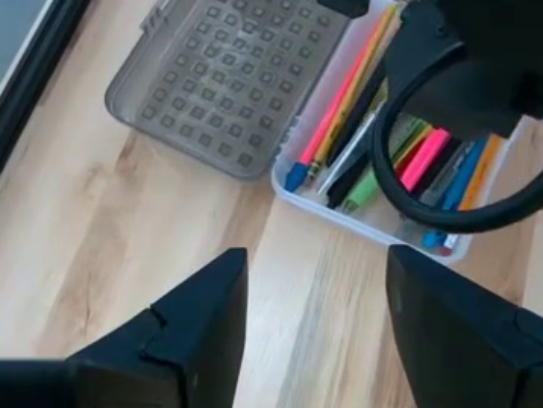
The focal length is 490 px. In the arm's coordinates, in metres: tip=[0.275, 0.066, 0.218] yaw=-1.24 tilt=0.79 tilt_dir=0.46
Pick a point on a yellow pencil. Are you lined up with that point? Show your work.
Yellow pencil: pixel (343, 112)
Going straight down, the gripper lands at: (336, 362)
Gap right in the image ≈ 0.014 m
Gap up in the image ≈ 0.172 m
Image right, in the arm's axes = (cos(yaw), sin(yaw)) = (cos(-1.24), sin(-1.24)) = (0.325, -0.946)
Image up, in the arm's axes = (-sin(yaw), cos(yaw)) = (0.946, 0.325)
Move = gap right × image right + gap up × image up = 0.014 × (0.325, -0.946) + 0.172 × (0.946, 0.325) = (0.167, 0.043) m
Target = tip + move = (0.275, 0.066) + (0.167, 0.043) = (0.442, 0.109) m
Distance to move = √(0.167² + 0.043²) = 0.172 m
Lined up (within 0.02 m)? 0.172 ≥ 0.02, so no
